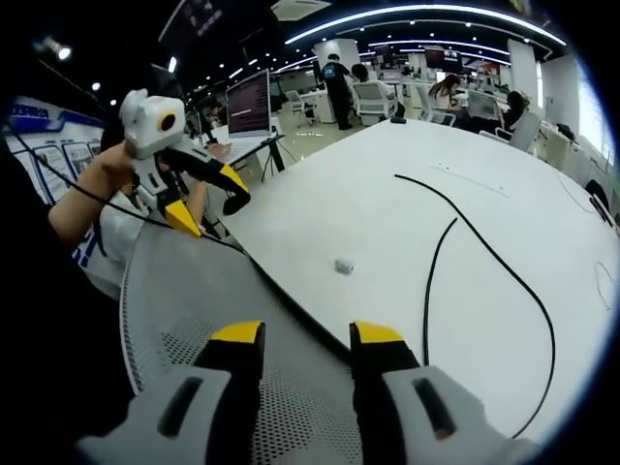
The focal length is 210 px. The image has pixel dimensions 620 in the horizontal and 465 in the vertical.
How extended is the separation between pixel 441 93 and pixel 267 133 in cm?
224.0

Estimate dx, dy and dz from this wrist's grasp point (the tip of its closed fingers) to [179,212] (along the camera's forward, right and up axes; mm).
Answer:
(56, -139, 85)

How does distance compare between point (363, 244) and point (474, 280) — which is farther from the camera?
point (363, 244)

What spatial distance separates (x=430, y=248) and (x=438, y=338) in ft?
0.582

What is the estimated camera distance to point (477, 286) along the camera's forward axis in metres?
0.257

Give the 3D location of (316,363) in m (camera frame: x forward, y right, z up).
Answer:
(0.246, 0.009, -0.181)

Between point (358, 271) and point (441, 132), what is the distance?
913 mm

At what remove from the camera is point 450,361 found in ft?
0.634

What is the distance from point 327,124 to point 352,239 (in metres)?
4.305

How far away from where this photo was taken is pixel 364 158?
67.7 cm

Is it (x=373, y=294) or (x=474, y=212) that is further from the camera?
(x=474, y=212)

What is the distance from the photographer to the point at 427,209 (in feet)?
1.374

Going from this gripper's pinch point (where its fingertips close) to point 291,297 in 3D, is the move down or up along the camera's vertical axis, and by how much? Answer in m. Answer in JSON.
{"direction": "down", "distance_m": 0.049}

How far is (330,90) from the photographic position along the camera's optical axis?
2921 mm

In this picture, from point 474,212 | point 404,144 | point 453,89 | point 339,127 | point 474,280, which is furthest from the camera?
point 339,127

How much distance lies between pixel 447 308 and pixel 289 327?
0.834ft

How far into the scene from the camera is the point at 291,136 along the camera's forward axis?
3905 millimetres

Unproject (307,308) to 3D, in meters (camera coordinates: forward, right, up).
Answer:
(0.322, -0.004, -0.121)

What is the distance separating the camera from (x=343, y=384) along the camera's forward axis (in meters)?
0.218

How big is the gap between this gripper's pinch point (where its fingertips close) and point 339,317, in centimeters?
18.9

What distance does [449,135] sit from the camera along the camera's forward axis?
73.4 centimetres

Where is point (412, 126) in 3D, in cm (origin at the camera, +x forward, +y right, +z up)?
(88.0, 54.4, 57.6)

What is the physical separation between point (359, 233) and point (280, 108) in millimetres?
5620

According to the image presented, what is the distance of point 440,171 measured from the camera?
519 mm

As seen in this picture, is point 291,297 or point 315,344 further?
point 291,297

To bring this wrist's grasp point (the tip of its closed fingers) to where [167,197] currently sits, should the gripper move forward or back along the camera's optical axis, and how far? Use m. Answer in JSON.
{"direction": "forward", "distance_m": 0.055}

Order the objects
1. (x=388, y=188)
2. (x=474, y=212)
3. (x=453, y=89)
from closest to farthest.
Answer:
(x=474, y=212) < (x=388, y=188) < (x=453, y=89)
